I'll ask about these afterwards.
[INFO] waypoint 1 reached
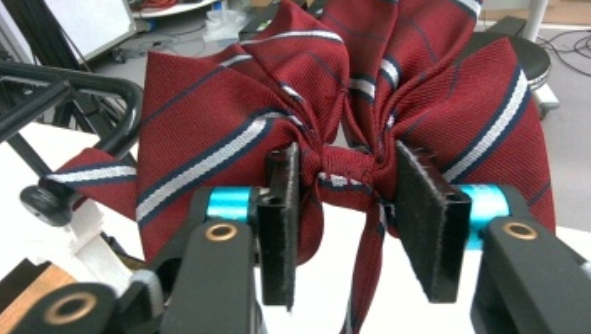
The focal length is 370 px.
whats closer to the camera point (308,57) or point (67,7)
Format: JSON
{"answer": "point (308,57)"}

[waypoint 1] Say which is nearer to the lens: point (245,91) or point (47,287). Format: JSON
{"answer": "point (245,91)"}

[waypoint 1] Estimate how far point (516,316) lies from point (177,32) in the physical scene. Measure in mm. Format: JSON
{"answer_mm": 2633}

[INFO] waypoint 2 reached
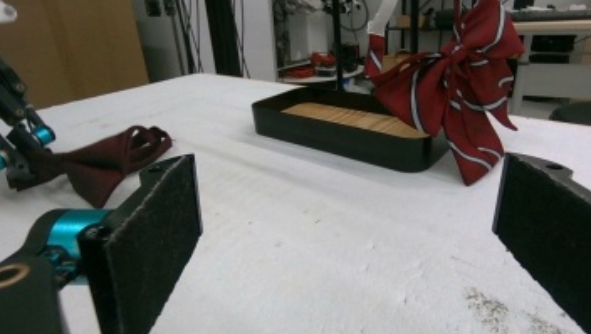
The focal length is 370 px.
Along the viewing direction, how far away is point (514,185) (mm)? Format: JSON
{"answer_mm": 91}

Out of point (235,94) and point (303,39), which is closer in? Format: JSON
{"answer": "point (235,94)"}

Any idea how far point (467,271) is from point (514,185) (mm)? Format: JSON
{"answer_mm": 112}

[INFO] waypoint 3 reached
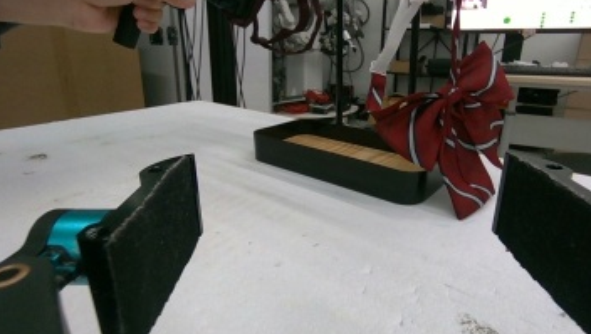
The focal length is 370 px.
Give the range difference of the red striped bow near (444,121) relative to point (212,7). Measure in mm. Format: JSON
{"answer_mm": -1112}

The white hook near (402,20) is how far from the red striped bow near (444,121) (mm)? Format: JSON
{"answer_mm": 92}

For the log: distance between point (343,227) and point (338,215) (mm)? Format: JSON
{"answer_mm": 18}

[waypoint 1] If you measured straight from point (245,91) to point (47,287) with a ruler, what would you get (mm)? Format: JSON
{"answer_mm": 278}

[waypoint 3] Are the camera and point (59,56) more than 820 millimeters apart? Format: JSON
{"answer": true}

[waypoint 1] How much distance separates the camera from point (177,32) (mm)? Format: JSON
{"answer_mm": 2394}

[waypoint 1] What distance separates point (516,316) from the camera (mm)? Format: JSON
{"answer_mm": 56}

